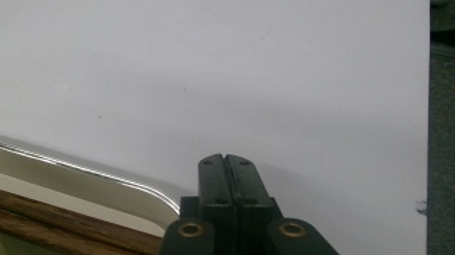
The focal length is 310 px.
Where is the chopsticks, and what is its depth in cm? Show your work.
Location: (41, 224)
Edge pixels: (28, 239), (39, 202)
Apparent size = √((39 − 28)² + (239 − 202)²) = 39 px
True size ≈ 1.5 cm
Distance from the camera = focal length × true size / apparent size = 310 × 1.5 / 39 = 11.9 cm
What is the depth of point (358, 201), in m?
0.12
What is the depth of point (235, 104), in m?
0.14
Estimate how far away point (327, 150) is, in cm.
12.8
